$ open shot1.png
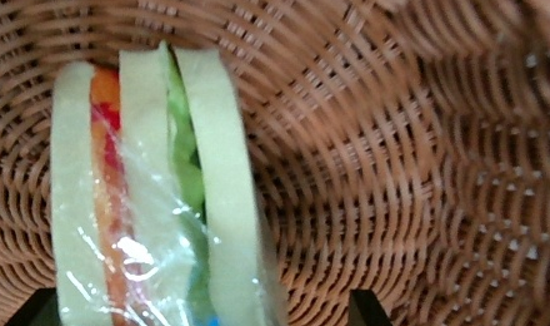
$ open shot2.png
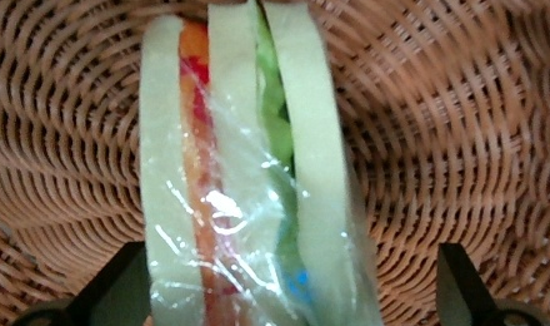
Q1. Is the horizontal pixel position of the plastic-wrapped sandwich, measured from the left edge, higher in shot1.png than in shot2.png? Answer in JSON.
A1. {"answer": "no"}

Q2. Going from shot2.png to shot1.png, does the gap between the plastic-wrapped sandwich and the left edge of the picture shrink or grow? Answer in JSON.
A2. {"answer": "shrink"}

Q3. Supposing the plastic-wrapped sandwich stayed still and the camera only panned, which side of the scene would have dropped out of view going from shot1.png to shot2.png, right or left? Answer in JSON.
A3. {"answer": "right"}

